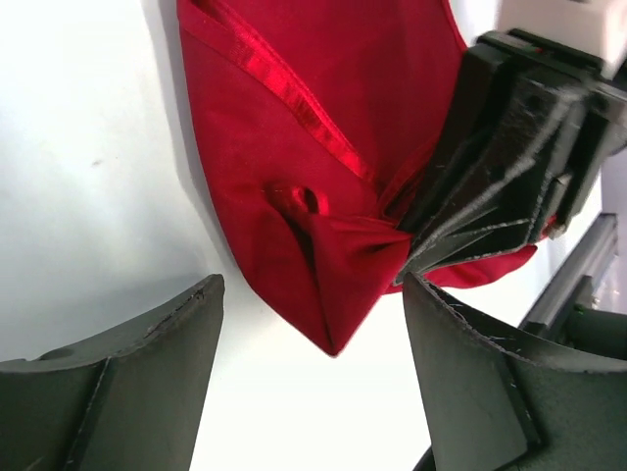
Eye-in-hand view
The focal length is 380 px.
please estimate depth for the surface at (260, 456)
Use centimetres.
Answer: Roughly 17.9 cm.
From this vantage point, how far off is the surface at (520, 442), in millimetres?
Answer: Roughly 67 mm.
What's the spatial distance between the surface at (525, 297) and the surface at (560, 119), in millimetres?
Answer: Roughly 298 mm.
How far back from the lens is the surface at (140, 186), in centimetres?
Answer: Roughly 13.9 cm.
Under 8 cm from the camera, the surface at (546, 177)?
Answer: No.
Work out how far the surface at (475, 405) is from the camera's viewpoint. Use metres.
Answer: Roughly 0.083 m.
